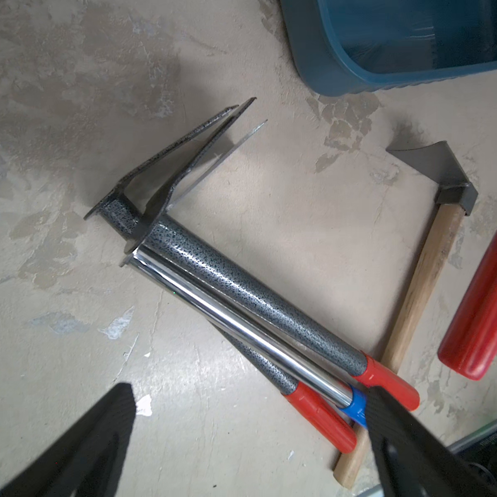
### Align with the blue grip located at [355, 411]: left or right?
right

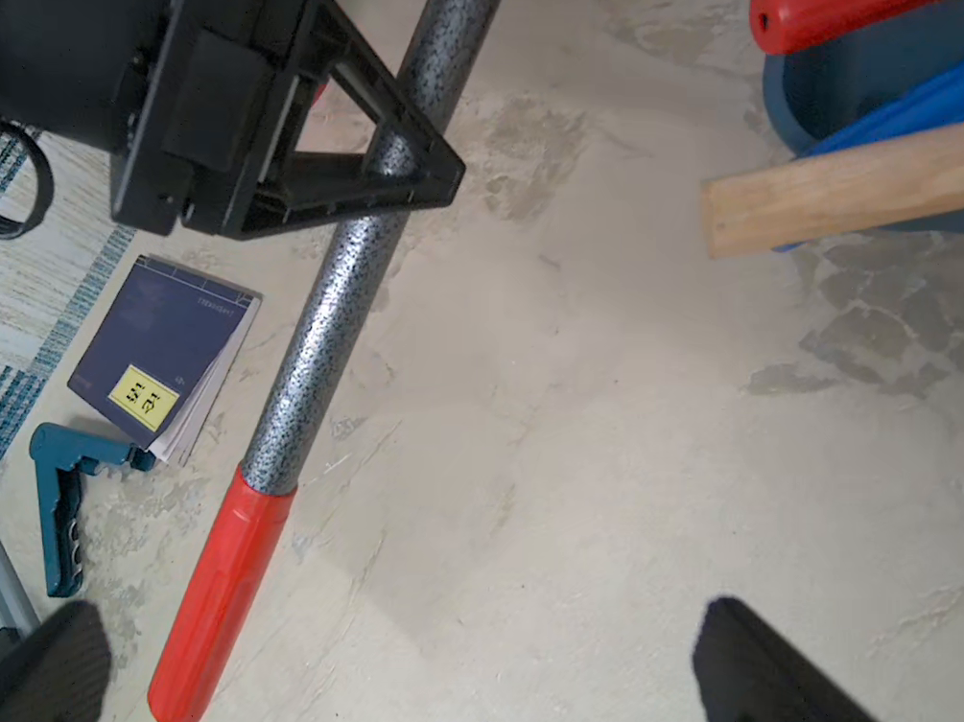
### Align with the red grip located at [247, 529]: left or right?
left

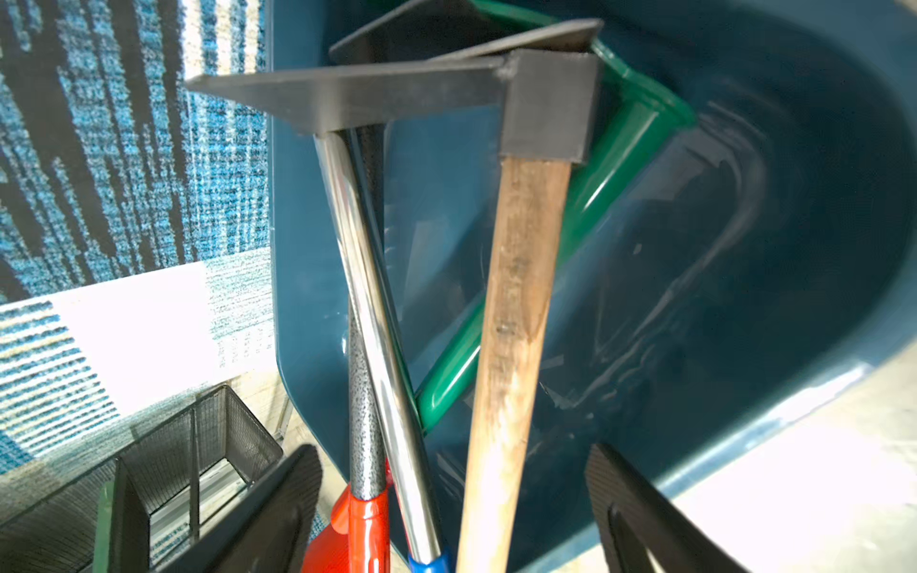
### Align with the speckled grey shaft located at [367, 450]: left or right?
left

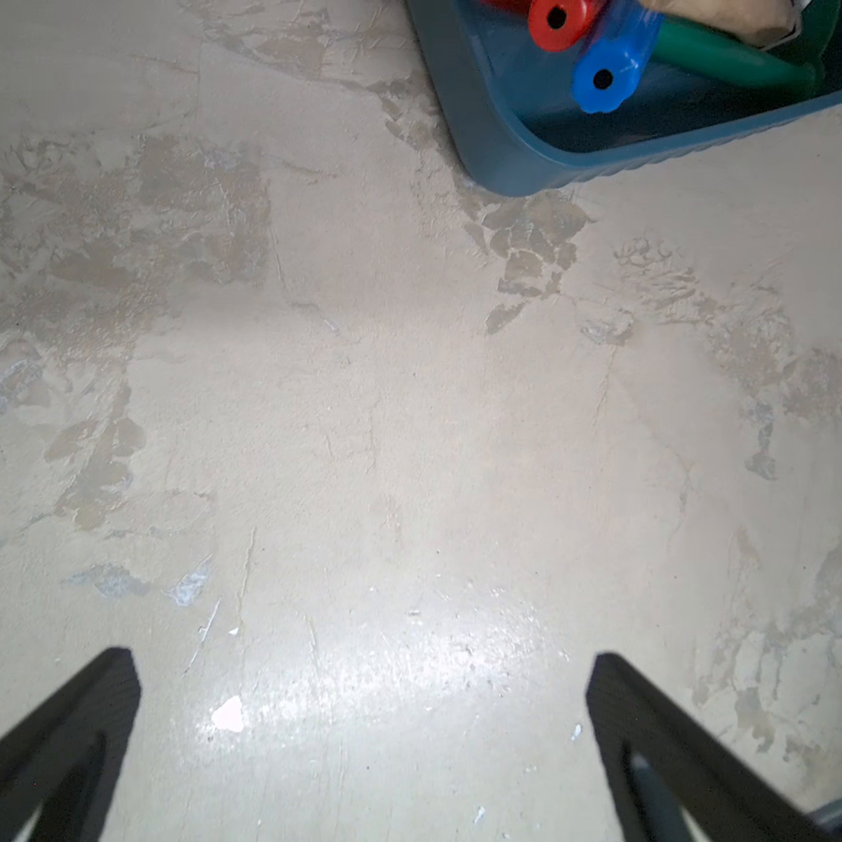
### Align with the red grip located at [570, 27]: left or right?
right

